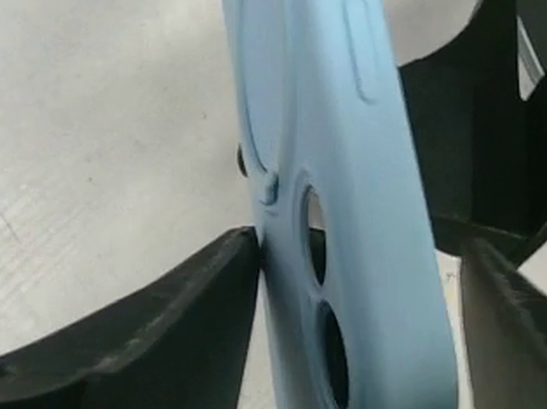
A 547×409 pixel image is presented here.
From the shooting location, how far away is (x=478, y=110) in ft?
0.621

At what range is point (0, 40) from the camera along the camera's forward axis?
332 millimetres

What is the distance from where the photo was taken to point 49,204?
331 millimetres

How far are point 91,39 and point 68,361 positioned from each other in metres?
0.284

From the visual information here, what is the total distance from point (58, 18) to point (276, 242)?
25.1cm

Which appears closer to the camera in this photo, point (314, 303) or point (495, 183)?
point (314, 303)

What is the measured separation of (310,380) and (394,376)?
29 mm

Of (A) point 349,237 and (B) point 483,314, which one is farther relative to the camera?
(B) point 483,314

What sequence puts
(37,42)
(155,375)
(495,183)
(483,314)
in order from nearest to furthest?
(155,375) → (483,314) → (495,183) → (37,42)

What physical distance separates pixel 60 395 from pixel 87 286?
0.271 metres

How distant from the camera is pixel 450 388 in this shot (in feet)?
0.288

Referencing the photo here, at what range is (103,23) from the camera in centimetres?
34.7

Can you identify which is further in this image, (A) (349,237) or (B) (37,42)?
(B) (37,42)

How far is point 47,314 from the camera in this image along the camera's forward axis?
0.325m

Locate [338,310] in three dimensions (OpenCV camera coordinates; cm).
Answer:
(0.9, 1.5, 9.6)

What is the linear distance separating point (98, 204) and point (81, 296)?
0.043 meters

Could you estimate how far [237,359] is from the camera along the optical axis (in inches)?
5.31

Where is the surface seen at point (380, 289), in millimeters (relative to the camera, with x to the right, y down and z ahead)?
(14, 11, 89)

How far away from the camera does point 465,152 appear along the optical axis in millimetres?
182

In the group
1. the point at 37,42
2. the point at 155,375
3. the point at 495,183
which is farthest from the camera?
the point at 37,42

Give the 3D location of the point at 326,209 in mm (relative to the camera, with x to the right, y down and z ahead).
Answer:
(8, 1, 98)

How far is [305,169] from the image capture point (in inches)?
4.19

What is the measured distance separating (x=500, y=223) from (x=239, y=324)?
7.9 cm
